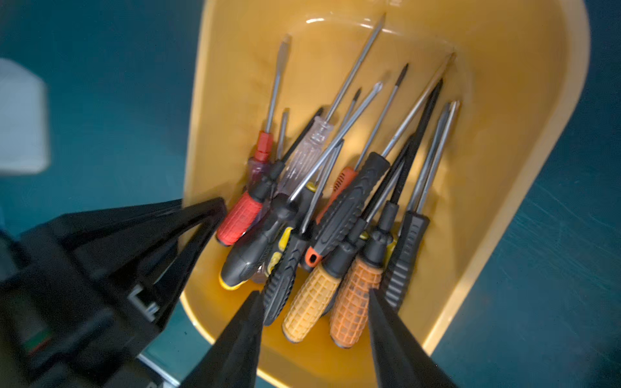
### I need the actual distance from the spot at pixel (333, 152) to the spot at pixel (404, 187), not the on-screen one. Report lengths in centimeters. A rough figure will do.
5

### What's the 3D distance the spot at pixel (326, 362) to the spot at pixel (450, 206)? Report lengths in centimeters. A rough figure will do.
13

### In this photo, does the spot at pixel (522, 226) lie less than 30 cm from the point the shot was taken from? True or false?
True.

### Between the spot at pixel (416, 353) and the spot at pixel (337, 355), how far is it? Report lengths in centimeters. A rough figure will do.
12

### Which of the spot at pixel (416, 353) and the spot at pixel (404, 187) is at the front, depth-wise?
spot at pixel (416, 353)

### The spot at pixel (333, 152) vs the spot at pixel (450, 206), which is nearer the lens?
spot at pixel (450, 206)

### How far back from the lens is the spot at pixel (326, 362)? Report lengths in centimeters. A rough figure will do.
15

